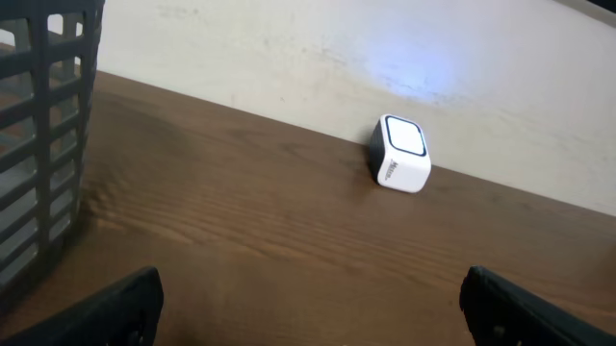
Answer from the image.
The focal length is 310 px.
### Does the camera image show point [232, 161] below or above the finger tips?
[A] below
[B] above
B

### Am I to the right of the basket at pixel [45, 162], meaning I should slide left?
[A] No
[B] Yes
B

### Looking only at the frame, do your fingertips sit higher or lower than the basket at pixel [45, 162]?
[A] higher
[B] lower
B

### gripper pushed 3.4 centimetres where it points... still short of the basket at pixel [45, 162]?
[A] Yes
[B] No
A

